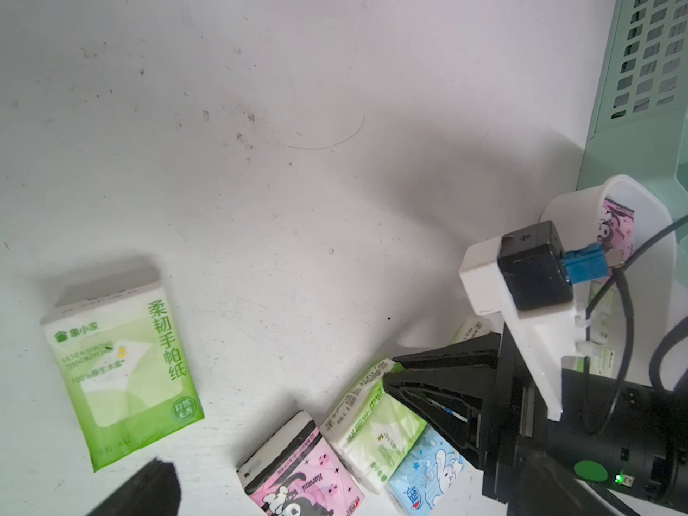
how long is the thing, the light green pack at 114,342
(in centimetres)
Approximately 7.3cm.
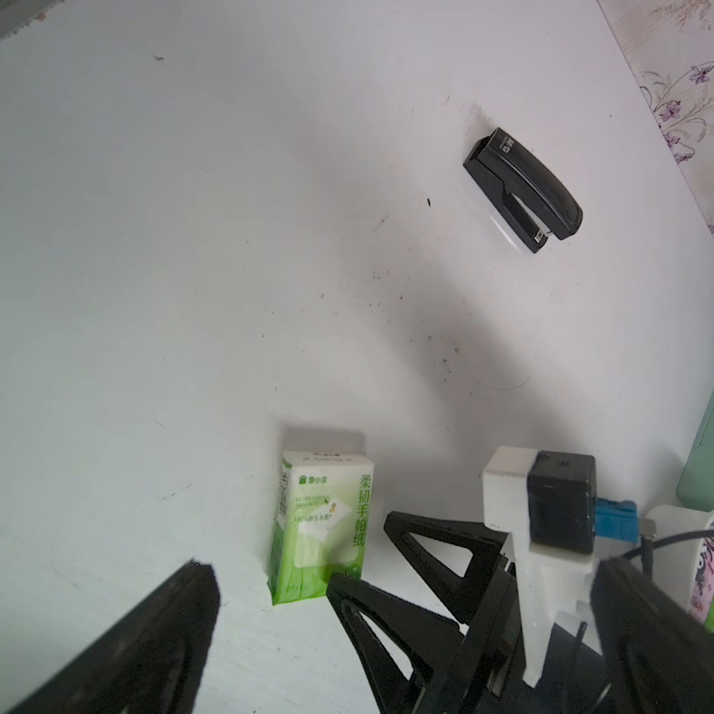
how long is the thing, the black stapler at 511,177
(in centimetres)
Approximately 10.1cm.
